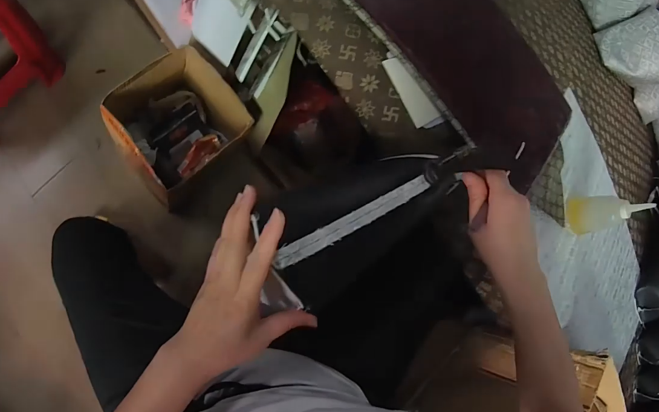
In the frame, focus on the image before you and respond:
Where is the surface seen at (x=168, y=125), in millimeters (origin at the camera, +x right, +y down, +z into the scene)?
(-397, -204, 847)

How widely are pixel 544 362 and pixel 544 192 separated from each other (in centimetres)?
33.8

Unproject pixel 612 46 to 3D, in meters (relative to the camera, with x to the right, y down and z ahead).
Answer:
(0.833, -0.492, 0.792)

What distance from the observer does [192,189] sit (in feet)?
3.157

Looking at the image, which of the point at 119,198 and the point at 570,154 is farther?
the point at 119,198

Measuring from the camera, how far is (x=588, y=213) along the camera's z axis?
0.543 meters

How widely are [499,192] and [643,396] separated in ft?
3.489

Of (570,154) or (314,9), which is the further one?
(570,154)

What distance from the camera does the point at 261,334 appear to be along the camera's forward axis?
0.315m

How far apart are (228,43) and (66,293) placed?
55.4 cm

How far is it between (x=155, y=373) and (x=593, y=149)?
0.909 m

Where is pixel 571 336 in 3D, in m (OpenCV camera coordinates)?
(0.449, 0.232, 0.550)

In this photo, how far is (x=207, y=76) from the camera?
80.7 centimetres

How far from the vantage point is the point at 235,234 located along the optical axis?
315 mm

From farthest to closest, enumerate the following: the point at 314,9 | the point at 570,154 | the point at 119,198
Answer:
the point at 119,198 > the point at 570,154 > the point at 314,9

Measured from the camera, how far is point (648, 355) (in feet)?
2.333

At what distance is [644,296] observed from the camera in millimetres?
735

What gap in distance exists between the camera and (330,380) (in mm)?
439

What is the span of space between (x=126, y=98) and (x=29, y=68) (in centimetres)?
48.4

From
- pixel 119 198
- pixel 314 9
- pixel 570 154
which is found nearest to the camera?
pixel 314 9

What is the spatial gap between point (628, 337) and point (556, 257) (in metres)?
0.508

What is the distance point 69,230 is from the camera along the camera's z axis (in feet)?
1.883

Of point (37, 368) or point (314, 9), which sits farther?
point (37, 368)
